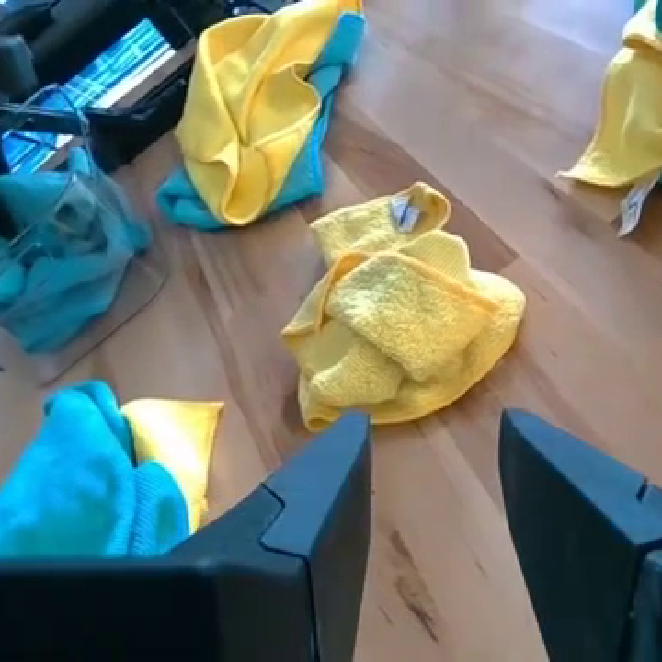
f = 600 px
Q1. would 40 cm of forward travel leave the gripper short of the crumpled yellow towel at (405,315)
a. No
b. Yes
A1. a

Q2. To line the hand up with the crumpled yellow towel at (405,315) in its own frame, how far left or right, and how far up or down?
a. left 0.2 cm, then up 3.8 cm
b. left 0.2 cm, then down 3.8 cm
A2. b

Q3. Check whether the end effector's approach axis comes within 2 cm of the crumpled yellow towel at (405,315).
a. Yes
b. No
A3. b

